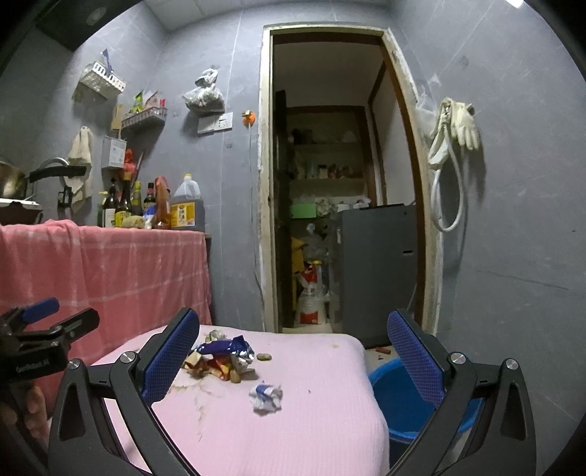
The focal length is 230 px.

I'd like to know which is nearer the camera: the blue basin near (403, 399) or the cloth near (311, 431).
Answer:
the cloth
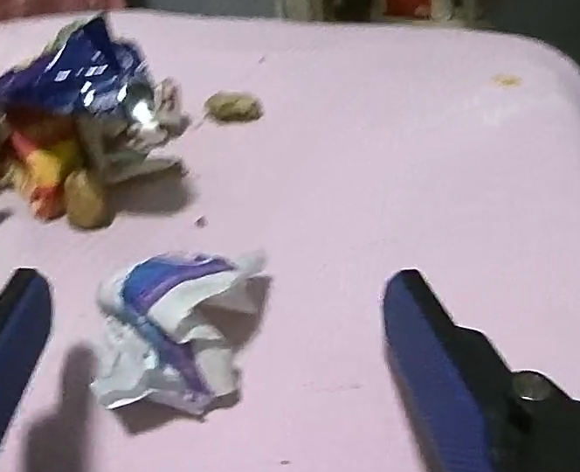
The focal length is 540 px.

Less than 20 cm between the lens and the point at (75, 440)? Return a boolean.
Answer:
true
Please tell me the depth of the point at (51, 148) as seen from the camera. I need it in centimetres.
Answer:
17.4 cm
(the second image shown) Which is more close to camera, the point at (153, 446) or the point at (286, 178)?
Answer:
the point at (153, 446)
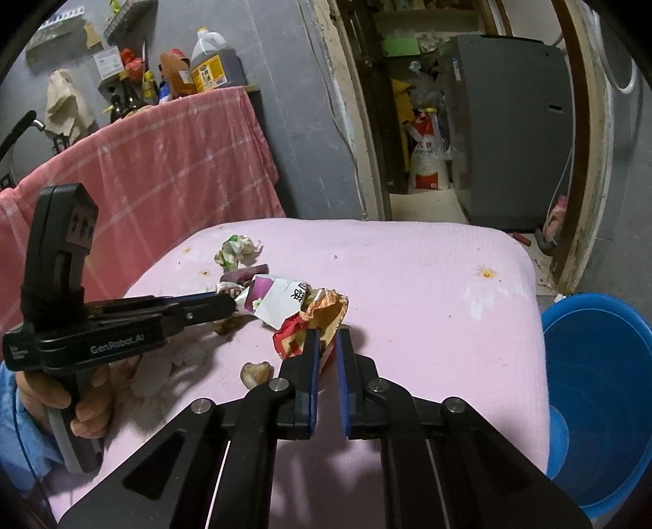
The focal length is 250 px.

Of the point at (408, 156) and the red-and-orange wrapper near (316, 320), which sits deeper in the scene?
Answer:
the point at (408, 156)
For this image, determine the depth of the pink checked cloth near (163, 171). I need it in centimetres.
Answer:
34.1 cm
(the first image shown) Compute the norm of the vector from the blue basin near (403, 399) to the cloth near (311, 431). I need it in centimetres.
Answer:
40.2 cm
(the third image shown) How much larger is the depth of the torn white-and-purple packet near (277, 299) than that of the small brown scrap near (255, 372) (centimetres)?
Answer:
2.8 cm
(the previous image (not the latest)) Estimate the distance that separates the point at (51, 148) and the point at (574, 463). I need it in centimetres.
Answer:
17.8 cm
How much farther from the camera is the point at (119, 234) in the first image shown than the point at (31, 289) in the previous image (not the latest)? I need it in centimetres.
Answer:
28.4 cm
